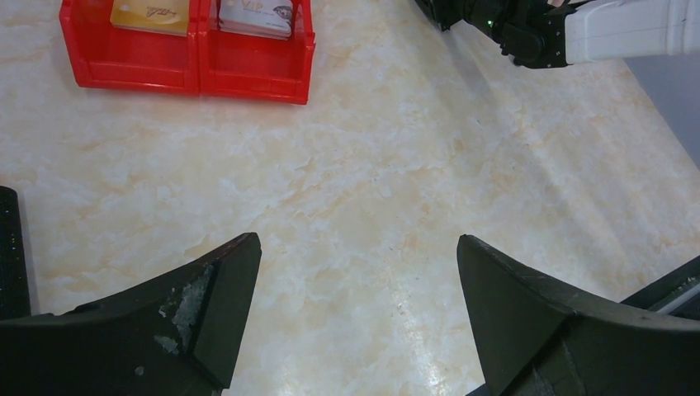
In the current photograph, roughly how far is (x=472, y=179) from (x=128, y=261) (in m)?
0.416

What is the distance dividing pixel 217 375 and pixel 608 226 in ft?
1.902

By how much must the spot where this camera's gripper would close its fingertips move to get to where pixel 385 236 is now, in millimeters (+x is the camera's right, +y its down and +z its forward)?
(36, 26, 277)

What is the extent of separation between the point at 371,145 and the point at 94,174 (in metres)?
0.312

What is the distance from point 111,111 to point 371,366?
1.310 ft

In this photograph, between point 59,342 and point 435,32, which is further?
point 435,32

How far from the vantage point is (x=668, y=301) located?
497 mm

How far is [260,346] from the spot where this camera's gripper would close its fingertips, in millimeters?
260

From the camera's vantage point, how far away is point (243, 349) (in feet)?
1.146

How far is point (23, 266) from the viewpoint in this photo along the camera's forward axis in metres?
0.316

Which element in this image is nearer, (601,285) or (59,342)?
(59,342)

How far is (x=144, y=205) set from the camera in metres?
0.372

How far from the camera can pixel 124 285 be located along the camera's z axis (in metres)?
0.342

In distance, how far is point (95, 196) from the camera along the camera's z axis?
36.3 cm

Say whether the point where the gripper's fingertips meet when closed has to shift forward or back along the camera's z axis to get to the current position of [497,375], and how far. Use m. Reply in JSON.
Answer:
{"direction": "back", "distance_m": 0.044}

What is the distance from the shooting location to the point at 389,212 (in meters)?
0.437

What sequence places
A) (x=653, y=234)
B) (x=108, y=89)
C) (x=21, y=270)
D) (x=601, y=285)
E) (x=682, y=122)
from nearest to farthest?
1. (x=21, y=270)
2. (x=108, y=89)
3. (x=601, y=285)
4. (x=653, y=234)
5. (x=682, y=122)

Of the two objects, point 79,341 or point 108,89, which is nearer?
point 79,341

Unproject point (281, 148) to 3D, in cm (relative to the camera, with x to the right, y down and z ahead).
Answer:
(-9.0, -5.9, 43.1)

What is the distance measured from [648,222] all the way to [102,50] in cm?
77.5

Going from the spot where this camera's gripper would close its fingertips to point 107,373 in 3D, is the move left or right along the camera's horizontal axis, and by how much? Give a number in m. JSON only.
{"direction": "left", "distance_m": 0.043}

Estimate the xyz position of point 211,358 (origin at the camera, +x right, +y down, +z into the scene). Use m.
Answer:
(-0.042, 0.046, 0.102)

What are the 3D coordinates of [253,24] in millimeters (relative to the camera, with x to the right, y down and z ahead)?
(-131, -221, 451)

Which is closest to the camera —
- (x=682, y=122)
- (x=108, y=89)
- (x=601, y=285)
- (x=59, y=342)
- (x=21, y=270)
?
(x=59, y=342)

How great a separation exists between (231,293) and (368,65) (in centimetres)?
45.2

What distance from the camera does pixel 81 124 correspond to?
384 mm

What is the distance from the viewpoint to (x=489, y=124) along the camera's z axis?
20.69 inches
